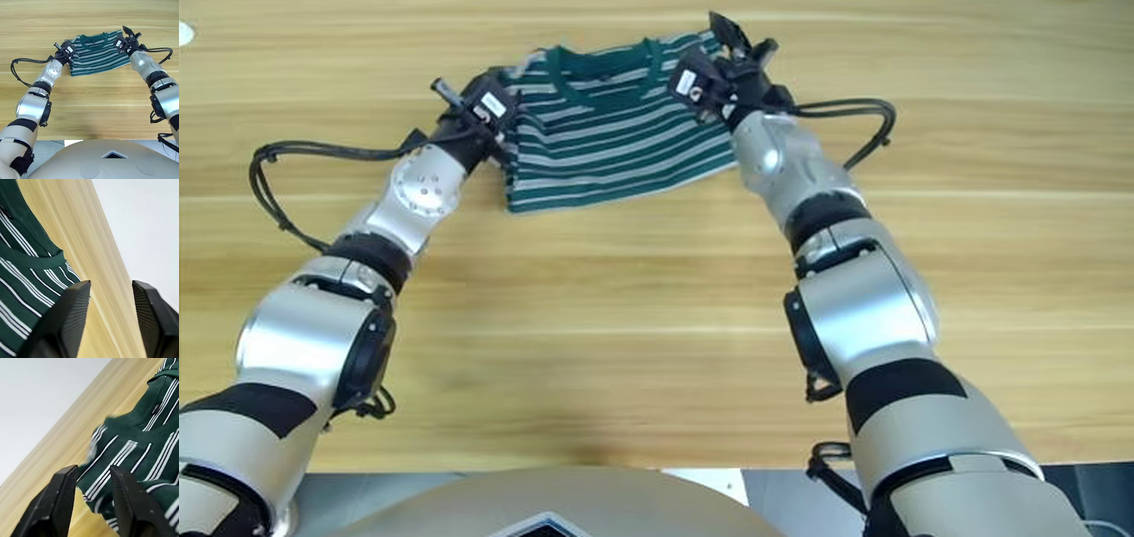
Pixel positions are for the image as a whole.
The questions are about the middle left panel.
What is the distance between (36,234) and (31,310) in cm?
12.9

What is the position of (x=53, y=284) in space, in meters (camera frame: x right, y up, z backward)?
(-0.066, -0.030, -0.213)

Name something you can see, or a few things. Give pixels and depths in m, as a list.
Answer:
- shirt (9, 272): 0.159 m

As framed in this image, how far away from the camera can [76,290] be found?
0.250ft

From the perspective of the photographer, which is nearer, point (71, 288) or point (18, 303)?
point (71, 288)

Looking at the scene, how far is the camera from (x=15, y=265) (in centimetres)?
17.0

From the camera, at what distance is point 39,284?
7.54 inches

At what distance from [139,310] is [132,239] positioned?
466 mm

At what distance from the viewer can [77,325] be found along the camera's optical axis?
0.233 feet

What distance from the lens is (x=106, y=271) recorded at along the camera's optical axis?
0.416 metres

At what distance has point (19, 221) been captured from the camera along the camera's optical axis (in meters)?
0.192

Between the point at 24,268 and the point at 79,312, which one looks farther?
the point at 24,268

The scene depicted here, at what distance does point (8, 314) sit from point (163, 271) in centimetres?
53.8

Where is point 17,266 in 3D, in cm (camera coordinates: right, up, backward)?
(-10.2, 0.2, -17.2)

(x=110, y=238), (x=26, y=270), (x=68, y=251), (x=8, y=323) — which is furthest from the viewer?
(x=110, y=238)

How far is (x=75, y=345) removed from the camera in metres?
0.070

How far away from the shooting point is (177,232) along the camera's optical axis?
1.364 ft

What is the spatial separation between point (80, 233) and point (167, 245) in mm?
354
